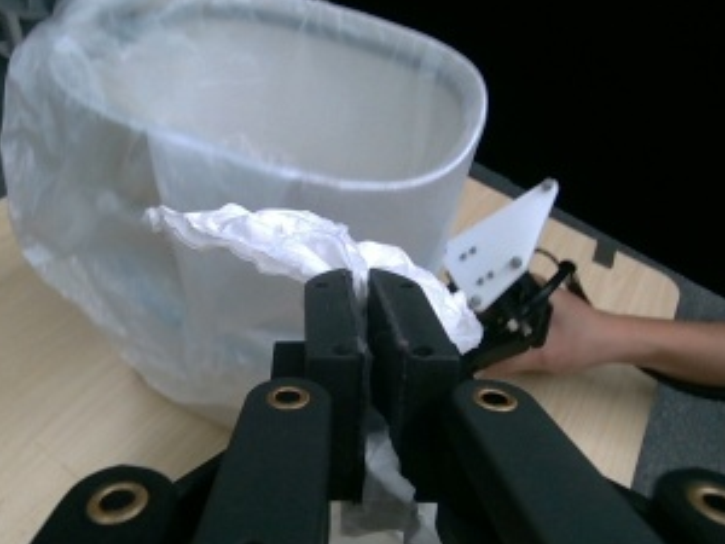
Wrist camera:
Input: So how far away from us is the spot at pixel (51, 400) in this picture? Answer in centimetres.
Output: 36.0 cm.
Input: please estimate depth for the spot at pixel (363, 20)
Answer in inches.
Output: 13.0 in.
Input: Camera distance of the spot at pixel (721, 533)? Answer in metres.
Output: 0.055 m.
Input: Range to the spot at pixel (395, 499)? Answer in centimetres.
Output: 8.5 cm.
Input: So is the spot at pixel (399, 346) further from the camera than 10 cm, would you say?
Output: Nope.
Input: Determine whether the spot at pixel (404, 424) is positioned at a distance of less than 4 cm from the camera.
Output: Nope.
